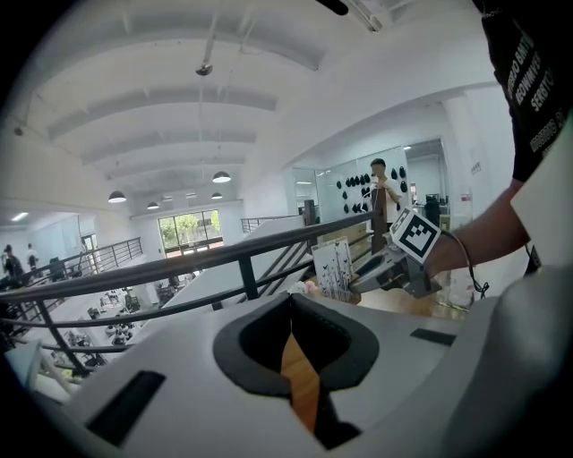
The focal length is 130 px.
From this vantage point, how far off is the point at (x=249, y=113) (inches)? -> The depth is 108.9 in.
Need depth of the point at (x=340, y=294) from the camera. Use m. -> Estimated at 0.241 m.
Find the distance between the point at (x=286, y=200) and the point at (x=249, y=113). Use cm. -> Straight line: 255.0 cm.
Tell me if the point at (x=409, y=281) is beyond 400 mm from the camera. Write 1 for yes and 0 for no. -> 0
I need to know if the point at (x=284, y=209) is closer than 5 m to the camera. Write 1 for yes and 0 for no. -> 1
